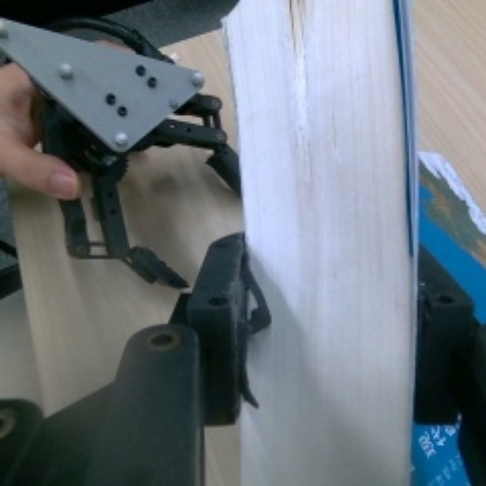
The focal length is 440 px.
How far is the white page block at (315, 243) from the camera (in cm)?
9.2
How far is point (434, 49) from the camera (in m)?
0.388
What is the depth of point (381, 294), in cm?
8.3
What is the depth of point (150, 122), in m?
0.215
